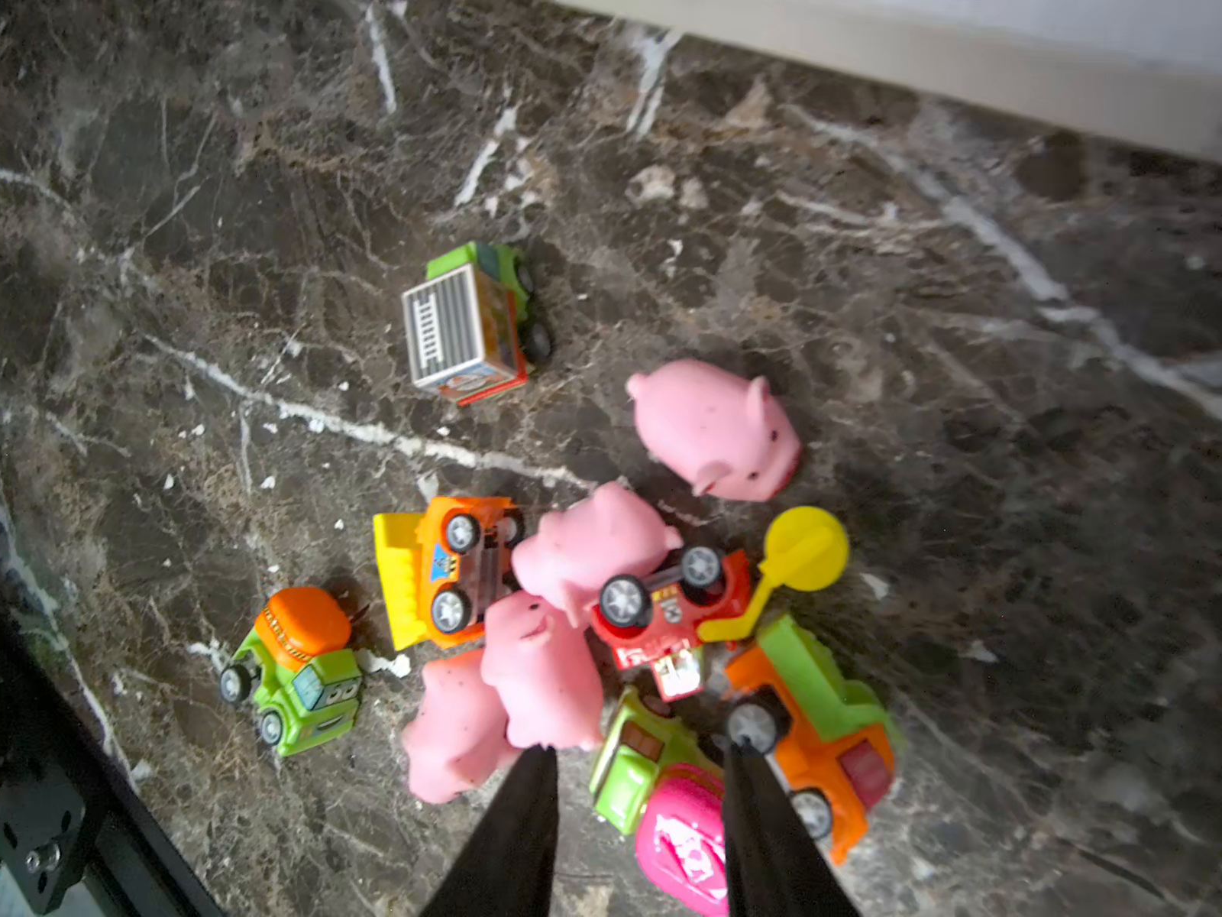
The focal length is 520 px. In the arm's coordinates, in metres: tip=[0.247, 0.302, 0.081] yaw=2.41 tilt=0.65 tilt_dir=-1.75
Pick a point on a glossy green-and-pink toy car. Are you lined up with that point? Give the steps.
Glossy green-and-pink toy car: at (631, 769)
Where the gripper would land, going straight down: (700, 684)
Offset right in the image ≈ -0.016 m
Offset up in the image ≈ -0.020 m
Image right, in the arm's axes = (cos(yaw), sin(yaw)) = (cos(2.41), sin(2.41)) = (-0.744, 0.668)
Image up, in the arm's axes = (-sin(yaw), cos(yaw)) = (-0.668, -0.744)
Move = offset right × image right + offset up × image up = -0.016 × (-0.744, 0.668) + (-0.020) × (-0.668, -0.744) = (0.025, 0.004) m
Target = tip + move = (0.247, 0.302) + (0.025, 0.004) = (0.272, 0.306) m
Distance to move = √(0.025² + 0.004²) = 0.025 m
Lined up (within 0.02 m)? 0.025 ≥ 0.02, so no
